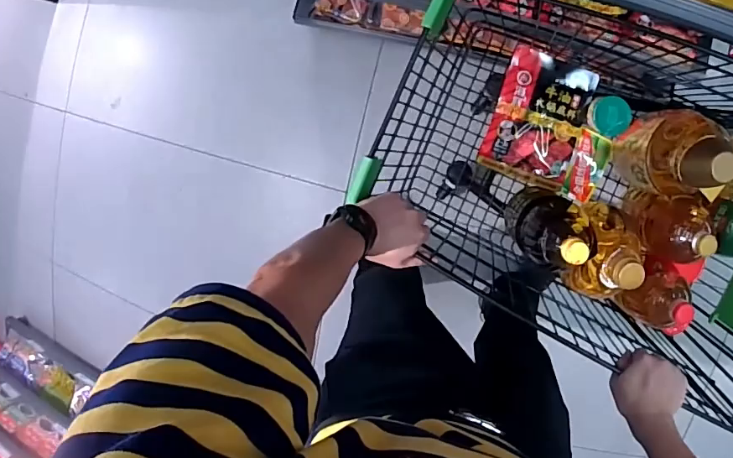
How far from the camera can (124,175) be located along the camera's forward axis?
1.615 metres

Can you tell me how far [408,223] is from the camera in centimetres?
62.8

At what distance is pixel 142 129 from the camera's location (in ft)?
5.199

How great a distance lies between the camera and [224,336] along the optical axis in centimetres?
25.8

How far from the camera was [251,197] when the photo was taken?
1.512 meters

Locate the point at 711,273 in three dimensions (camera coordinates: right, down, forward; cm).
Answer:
(58.9, 8.8, 74.9)

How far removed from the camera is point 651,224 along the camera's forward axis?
2.438ft

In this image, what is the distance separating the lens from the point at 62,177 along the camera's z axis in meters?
1.670

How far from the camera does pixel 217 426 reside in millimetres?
199

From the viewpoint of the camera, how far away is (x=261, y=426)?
23.2cm
